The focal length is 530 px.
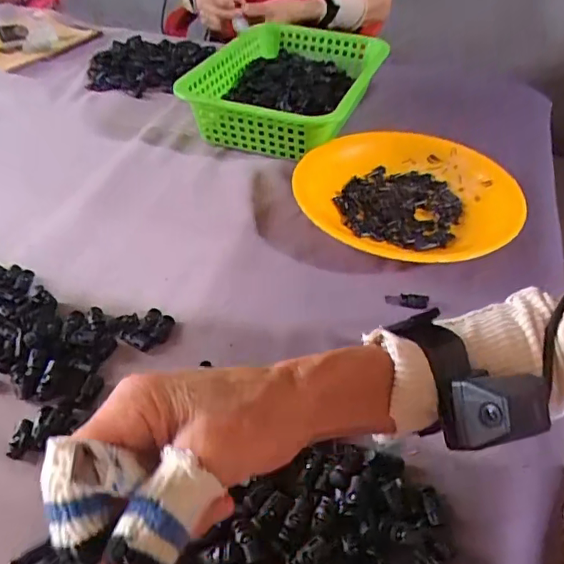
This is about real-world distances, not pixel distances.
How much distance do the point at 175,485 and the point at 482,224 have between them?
0.484 metres

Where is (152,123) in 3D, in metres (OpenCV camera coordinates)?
(-0.183, -0.225, 0.744)

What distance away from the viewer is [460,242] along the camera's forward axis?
0.555m

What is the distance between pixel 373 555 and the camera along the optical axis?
1.070ft

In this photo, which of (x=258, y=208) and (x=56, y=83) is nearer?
(x=258, y=208)

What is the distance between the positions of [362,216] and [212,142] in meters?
0.244

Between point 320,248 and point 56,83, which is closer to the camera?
point 320,248

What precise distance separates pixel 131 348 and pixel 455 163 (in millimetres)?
441

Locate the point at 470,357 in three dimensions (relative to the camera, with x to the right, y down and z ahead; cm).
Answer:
(10.8, 4.3, 30.3)

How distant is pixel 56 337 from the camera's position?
0.438 meters

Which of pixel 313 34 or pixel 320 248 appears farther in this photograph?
pixel 313 34

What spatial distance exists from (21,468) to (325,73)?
0.604m

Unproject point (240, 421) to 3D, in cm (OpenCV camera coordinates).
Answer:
(-1.6, 5.5, 20.7)

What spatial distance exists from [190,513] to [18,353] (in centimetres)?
30.5

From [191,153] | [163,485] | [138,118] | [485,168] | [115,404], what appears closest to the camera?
[163,485]

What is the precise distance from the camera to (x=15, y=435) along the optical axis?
0.382 metres

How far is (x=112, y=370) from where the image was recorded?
0.431 m

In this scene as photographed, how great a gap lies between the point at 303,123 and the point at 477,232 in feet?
0.763

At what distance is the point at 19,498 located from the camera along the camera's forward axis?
0.353 meters

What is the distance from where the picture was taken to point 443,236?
0.571m

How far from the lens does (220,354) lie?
17.75 inches

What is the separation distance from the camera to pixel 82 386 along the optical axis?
41.4 cm

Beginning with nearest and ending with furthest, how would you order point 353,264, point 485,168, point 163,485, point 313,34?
point 163,485 < point 353,264 < point 485,168 < point 313,34
